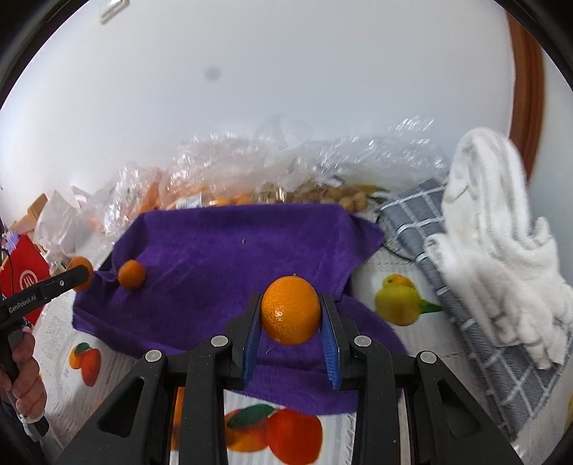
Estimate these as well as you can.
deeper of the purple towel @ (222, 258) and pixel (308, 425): The purple towel @ (222, 258)
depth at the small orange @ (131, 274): 223 mm
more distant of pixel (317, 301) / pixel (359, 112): Pixel (359, 112)
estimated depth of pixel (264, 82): 282 mm
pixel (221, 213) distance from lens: 294 mm
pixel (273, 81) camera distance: 279 mm
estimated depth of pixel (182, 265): 260 mm
